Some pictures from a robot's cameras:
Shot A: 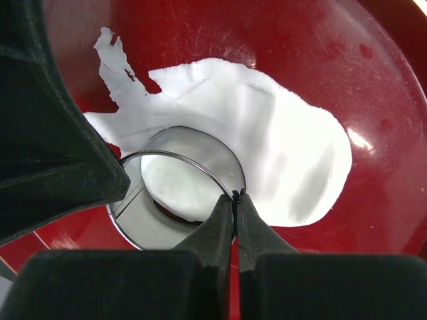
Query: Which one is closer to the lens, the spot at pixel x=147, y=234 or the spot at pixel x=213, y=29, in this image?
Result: the spot at pixel x=213, y=29
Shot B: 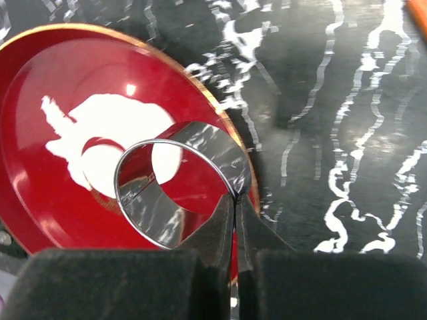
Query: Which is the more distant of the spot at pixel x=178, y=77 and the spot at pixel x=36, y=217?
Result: the spot at pixel x=36, y=217
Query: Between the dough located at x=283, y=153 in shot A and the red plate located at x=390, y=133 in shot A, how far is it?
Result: 0.051 m
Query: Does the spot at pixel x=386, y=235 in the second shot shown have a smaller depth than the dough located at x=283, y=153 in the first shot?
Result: no
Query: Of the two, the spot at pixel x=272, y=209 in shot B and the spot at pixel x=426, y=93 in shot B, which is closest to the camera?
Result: the spot at pixel x=426, y=93 in shot B
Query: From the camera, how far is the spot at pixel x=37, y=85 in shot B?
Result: 0.289 m
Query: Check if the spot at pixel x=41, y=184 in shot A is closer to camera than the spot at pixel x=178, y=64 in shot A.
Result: yes
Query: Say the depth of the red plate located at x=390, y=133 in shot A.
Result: 0.128 m
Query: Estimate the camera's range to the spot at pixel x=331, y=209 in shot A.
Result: 0.154 m
